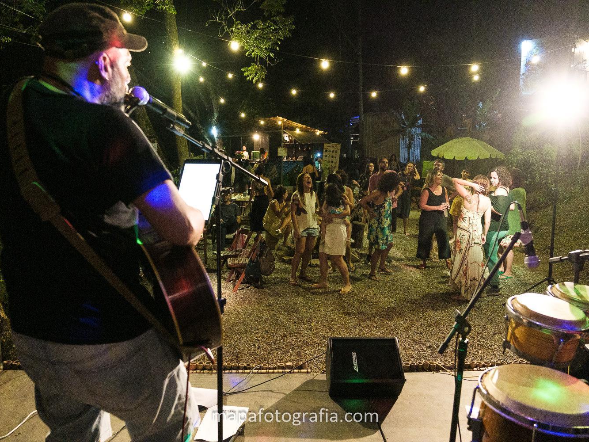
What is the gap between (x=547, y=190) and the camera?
12.7m

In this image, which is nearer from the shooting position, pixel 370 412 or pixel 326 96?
pixel 370 412

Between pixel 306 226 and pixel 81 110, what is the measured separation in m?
5.42

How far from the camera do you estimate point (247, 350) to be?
4247 millimetres

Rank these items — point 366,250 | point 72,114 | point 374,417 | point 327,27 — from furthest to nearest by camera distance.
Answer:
point 327,27 > point 366,250 > point 374,417 > point 72,114

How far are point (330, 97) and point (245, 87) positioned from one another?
7.89 m

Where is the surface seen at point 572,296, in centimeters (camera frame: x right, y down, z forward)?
(209, 57, 293)

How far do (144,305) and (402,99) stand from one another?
25.6 m

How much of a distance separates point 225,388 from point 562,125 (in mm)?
4902

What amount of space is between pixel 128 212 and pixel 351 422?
2.47 m

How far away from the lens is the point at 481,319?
5.18m

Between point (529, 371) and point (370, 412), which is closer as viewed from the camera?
point (529, 371)

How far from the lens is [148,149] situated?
127 cm

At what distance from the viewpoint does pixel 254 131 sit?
13.9 m

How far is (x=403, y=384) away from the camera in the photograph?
124 inches

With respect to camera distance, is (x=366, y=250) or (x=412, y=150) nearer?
(x=366, y=250)

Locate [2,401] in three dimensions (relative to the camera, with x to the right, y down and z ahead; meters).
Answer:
(-2.34, 1.45, 3.13)

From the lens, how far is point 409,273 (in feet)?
23.8

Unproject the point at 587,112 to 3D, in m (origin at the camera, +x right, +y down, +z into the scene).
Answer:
(10.94, -4.06, 14.53)

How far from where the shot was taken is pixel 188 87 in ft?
57.7

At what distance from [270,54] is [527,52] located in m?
13.1

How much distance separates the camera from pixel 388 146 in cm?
2504

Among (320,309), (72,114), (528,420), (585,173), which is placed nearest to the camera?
(72,114)
